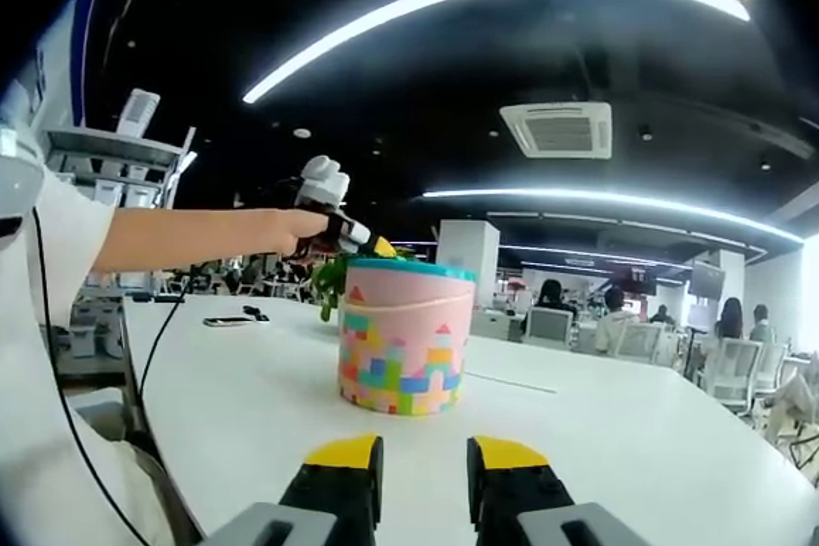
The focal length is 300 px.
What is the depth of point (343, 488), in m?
0.072
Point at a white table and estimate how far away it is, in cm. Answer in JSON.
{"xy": [603, 440], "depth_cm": 31.0}
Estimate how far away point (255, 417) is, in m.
0.298
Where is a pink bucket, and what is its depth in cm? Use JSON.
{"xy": [402, 351], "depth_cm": 37.6}
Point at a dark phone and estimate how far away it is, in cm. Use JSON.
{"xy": [228, 321], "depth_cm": 80.6}
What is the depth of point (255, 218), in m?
0.327
